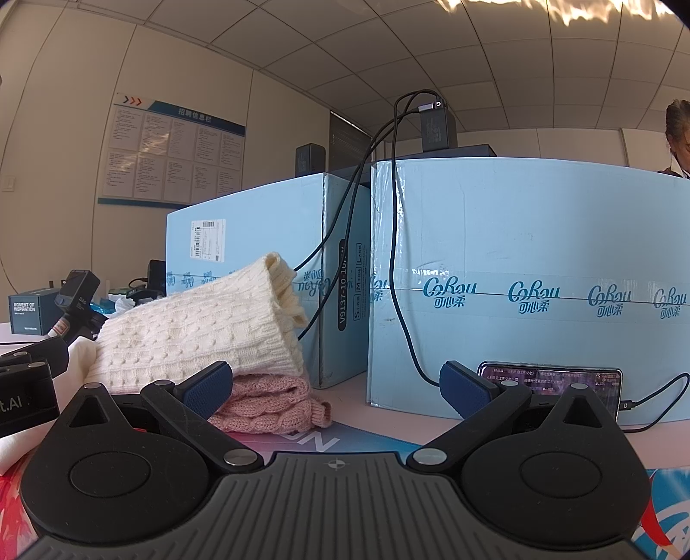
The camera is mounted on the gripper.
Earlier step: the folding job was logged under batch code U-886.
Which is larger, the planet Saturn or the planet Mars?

Saturn

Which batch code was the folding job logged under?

The folding job was logged under batch code U-886.

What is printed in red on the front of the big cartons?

The printing is blue, not red.

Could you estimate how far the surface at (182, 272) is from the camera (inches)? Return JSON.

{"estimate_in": 24}

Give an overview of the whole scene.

This is an indoor room with a panelled ceiling and a notice board on the left wall. On a table in front of the gripper are folded knits, large cartons with black cables hanging over them, and a phone leaning against one carton. Part of a person is visible at the right edge.

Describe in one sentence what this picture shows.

A black gripper faces a table holding folded knitwear, large light blue cartons and a phone plugged into a cable.

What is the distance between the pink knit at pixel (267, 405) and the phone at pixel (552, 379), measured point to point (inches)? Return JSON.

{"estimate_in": 11}

